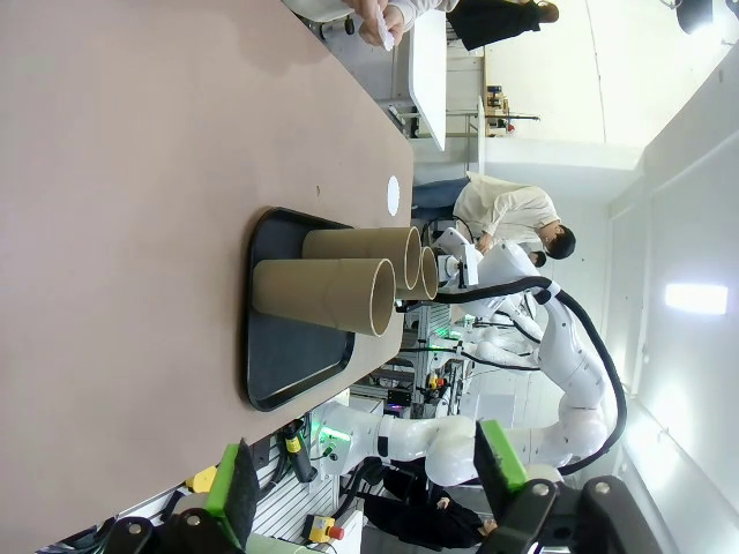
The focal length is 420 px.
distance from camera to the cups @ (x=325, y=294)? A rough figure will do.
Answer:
17 inches
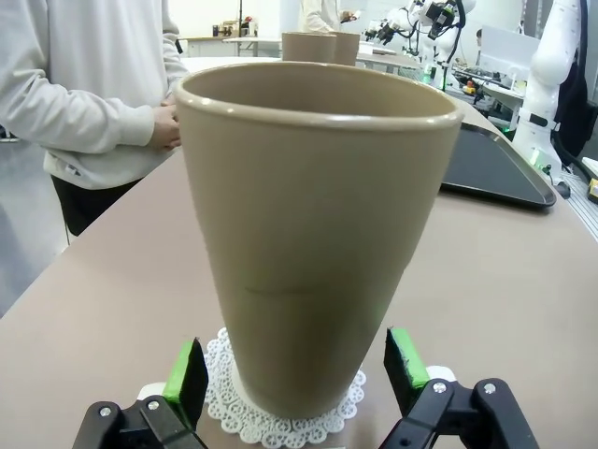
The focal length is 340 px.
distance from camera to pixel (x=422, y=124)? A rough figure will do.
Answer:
3 inches
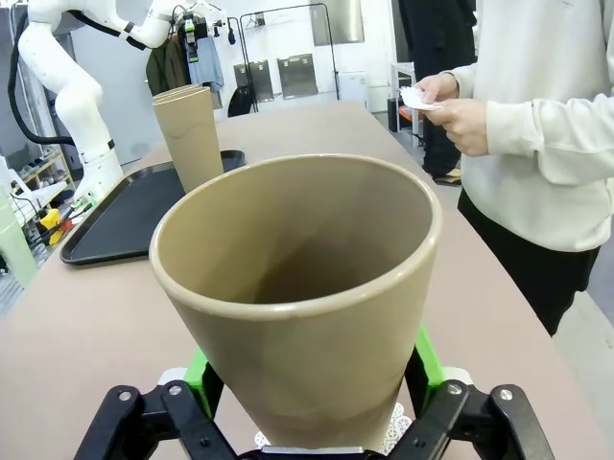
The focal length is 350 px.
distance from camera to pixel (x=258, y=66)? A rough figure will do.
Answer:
148 inches
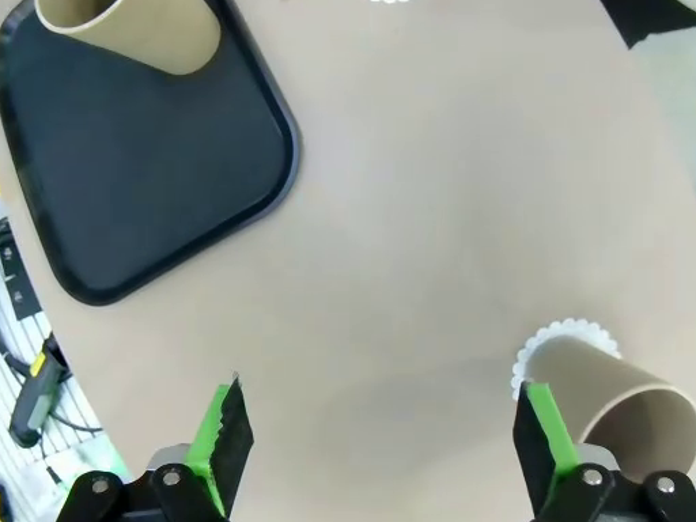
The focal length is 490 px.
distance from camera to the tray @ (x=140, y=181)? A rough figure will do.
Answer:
16 inches
